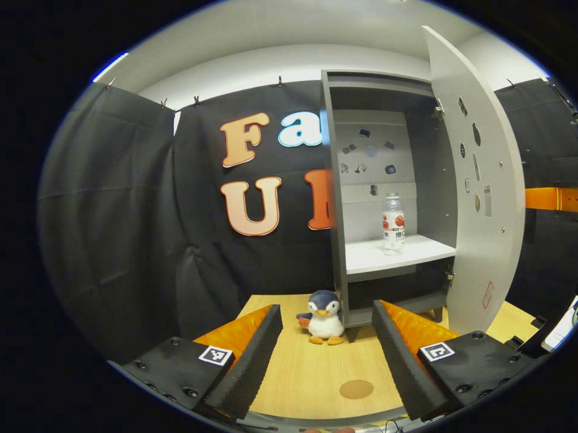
**i need the depth for the point at 215,217
[centimeters]**
102.6 cm

**how far away is the white shelf seen at 360,259 from the camera in this shot
[centimeters]**
52.5 cm

**What's the distance to the point at 445,338 from the camera position (centimeters)?**
5.9 cm

